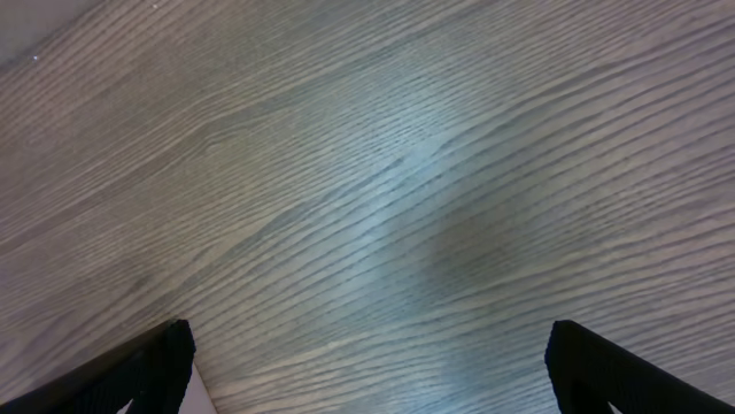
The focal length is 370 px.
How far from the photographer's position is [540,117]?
283mm

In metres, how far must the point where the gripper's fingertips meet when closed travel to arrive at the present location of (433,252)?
0.214

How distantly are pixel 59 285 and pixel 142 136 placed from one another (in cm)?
17.8

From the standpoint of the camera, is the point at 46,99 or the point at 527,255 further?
the point at 46,99

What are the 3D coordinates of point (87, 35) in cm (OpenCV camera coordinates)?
(-26.5, -16.3, 35.4)

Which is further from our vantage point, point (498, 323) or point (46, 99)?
point (46, 99)

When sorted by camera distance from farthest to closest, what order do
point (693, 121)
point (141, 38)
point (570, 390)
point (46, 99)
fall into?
point (46, 99) → point (141, 38) → point (693, 121) → point (570, 390)

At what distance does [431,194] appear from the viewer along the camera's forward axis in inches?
11.80

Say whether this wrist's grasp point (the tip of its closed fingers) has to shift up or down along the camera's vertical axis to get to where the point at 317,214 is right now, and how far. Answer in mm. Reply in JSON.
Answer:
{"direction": "up", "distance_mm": 27}

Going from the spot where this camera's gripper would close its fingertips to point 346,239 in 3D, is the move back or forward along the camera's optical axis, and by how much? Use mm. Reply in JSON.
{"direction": "forward", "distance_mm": 219}

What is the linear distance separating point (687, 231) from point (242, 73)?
37.1cm

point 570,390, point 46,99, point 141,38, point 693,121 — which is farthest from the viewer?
point 46,99

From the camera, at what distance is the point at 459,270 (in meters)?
0.298

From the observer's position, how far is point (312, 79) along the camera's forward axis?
1.031 ft

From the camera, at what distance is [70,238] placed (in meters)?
0.366

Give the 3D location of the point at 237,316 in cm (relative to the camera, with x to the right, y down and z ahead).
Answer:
(-11.5, 10.0, 33.6)

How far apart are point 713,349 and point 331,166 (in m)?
0.315

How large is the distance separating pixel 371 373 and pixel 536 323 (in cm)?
14.0

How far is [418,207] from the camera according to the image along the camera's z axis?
0.991 ft

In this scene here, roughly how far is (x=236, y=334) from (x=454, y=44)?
310 millimetres

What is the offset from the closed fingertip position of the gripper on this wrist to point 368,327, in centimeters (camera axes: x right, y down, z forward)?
(0.3, 6.7, 21.9)

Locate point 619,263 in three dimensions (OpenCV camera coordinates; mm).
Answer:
(191, 44, 276)

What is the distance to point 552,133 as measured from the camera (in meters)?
0.281

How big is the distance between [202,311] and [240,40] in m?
0.245

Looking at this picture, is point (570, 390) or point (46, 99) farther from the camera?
point (46, 99)

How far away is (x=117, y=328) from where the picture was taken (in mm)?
360

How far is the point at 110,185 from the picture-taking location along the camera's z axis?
1.166 feet
